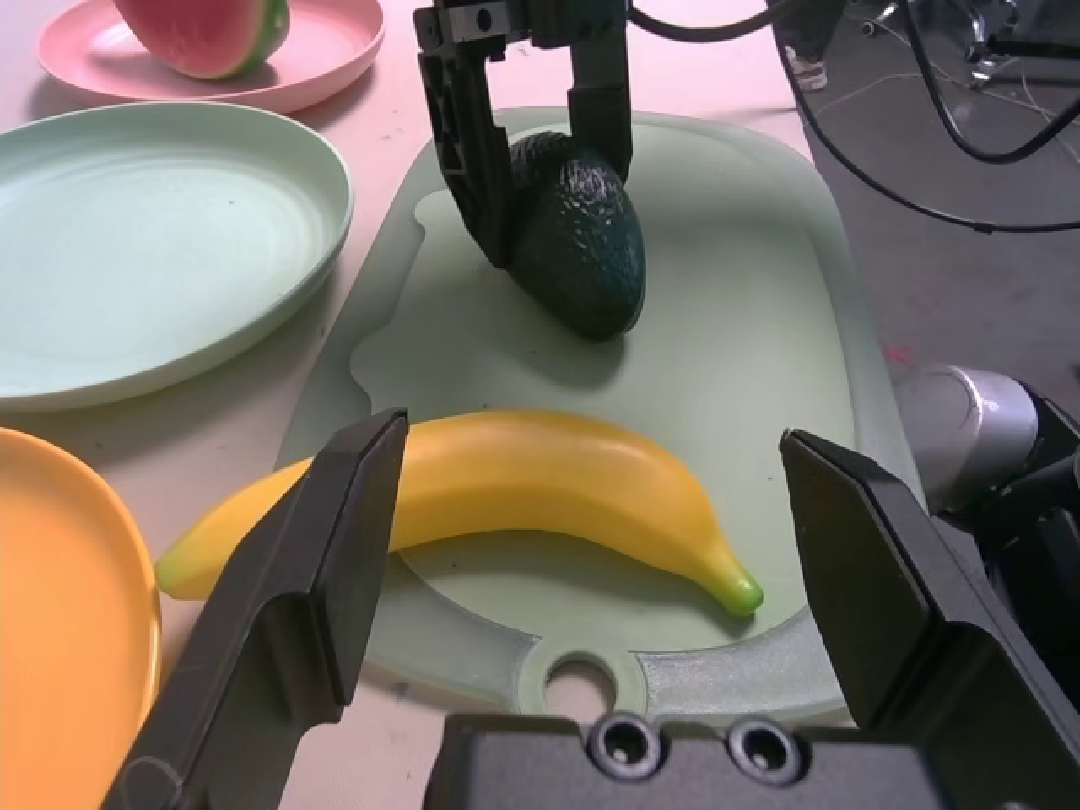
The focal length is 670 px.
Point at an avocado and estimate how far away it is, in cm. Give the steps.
Location: (576, 232)
Edge pixels: (575, 329), (580, 143)
Size in pixels = √((580 − 575)² + (329 − 143)²) = 186 px
True size ≈ 7.1 cm
Depth = focal length × true size ÷ size in pixels = 670 × 7.1 ÷ 186 = 25.6 cm
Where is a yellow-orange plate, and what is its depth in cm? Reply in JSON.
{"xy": [80, 616], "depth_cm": 17.2}
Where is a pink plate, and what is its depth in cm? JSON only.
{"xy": [88, 49], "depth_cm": 39.7}
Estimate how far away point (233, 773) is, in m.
0.069
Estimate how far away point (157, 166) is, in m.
0.320
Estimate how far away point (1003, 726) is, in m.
0.072
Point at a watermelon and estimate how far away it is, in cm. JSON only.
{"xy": [205, 37], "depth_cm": 34.5}
